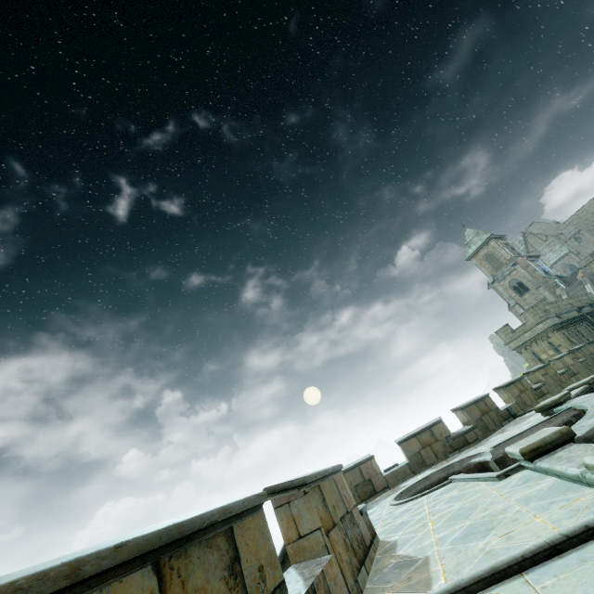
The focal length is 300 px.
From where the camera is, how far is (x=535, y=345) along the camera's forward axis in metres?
26.0

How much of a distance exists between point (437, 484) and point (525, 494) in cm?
730

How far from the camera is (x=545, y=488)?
4113 mm

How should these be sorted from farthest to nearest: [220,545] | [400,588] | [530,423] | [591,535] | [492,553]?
[530,423] > [400,588] > [492,553] > [591,535] > [220,545]

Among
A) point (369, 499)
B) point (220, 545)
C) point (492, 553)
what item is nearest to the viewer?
point (220, 545)

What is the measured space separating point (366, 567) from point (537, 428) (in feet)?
24.9

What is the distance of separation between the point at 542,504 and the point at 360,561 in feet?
8.47

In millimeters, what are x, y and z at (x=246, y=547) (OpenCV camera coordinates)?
(-413, 2043, 2426)

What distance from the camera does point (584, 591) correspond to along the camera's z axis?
79.9 inches

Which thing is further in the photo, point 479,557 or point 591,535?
point 479,557

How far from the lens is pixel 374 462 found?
13.2 meters

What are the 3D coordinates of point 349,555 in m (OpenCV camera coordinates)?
(0.73, 3.60, 4.14)

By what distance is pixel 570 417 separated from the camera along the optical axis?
28.3 ft

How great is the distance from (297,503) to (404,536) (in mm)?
2673

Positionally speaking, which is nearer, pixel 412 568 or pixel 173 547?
pixel 173 547

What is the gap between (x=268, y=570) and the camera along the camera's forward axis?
2512 mm

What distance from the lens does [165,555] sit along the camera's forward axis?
1.77 m

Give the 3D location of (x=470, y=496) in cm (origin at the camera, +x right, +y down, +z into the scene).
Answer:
(329, 378, 564)

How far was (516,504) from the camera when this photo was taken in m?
4.10

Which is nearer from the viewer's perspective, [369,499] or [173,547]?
[173,547]

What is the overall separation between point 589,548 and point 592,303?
40183mm

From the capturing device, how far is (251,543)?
2.50 m

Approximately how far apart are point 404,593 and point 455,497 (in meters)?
3.60
